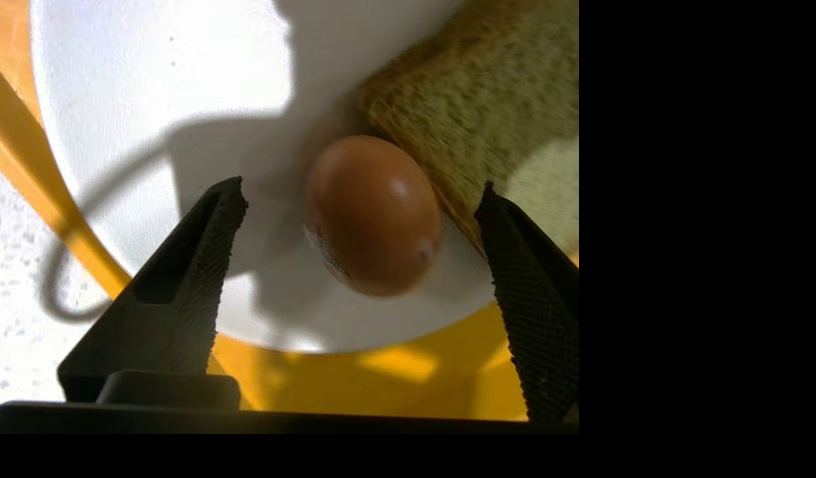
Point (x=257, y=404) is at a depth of 20.6 centimeters.
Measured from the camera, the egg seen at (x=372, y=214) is 9.8 centimeters away.
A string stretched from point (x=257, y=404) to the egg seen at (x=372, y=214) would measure 15.1 centimeters.
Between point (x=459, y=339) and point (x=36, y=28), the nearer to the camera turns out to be point (x=36, y=28).
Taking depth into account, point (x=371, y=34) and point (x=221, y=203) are 6.5 centimeters apart.
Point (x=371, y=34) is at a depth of 11.1 centimeters.
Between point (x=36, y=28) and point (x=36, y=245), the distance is 7.8 centimeters.
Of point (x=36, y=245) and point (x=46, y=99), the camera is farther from point (x=36, y=245).
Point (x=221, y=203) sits 10.7 centimeters from the camera.
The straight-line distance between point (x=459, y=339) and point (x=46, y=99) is 21.4 centimeters.
